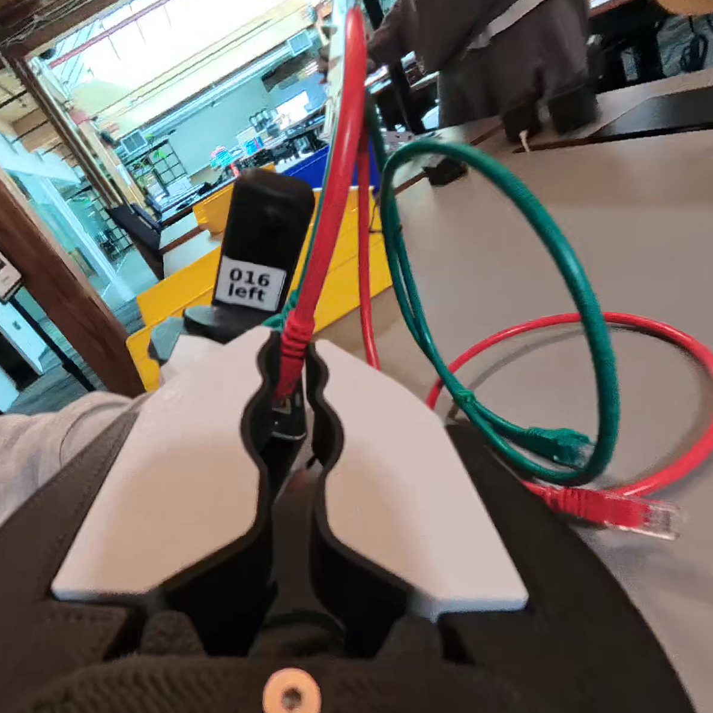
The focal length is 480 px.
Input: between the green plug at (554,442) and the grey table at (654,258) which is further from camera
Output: The grey table is more distant.
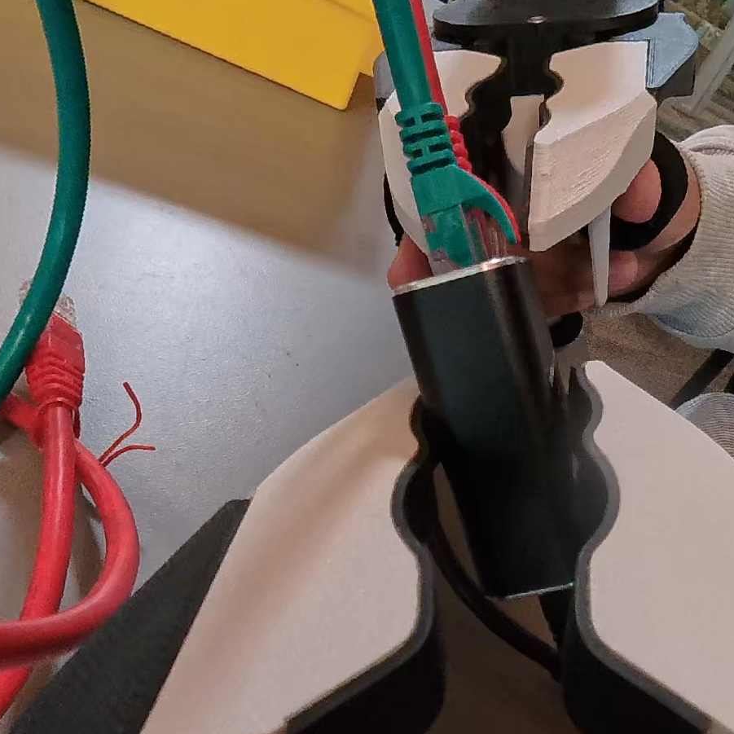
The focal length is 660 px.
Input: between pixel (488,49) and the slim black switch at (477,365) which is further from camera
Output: Pixel (488,49) is more distant.
